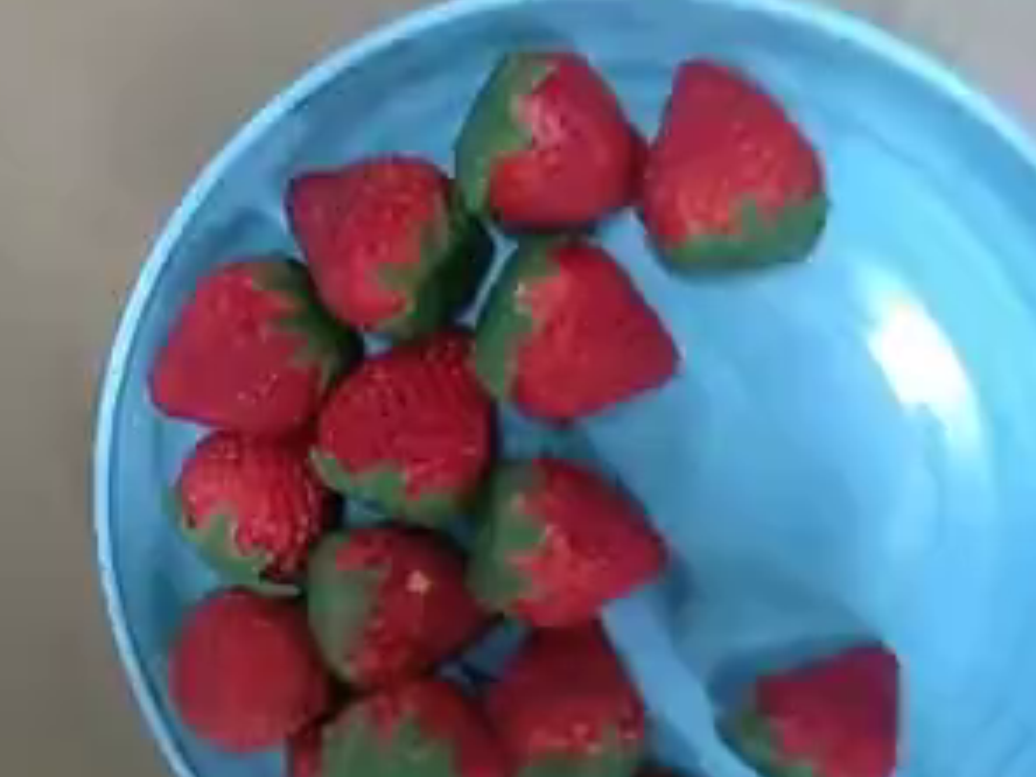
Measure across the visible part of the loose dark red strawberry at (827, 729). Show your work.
Physical size ≈ 3.1 cm
Opposite edges: (726, 729), (901, 729)
Size in the image = 901 - 726 = 175 px
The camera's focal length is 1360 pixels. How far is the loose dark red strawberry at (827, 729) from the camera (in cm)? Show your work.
Distance from the camera = focal length · physical size / size in the image = 1360 · 3.1 / 175 = 24.1 cm
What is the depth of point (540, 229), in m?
0.233
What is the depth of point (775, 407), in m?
0.250
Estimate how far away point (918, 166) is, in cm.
23.3
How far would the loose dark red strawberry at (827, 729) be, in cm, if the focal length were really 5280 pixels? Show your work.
Distance from the camera = focal length · physical size / size in the image = 5280 · 3.1 / 175 = 93.5 cm
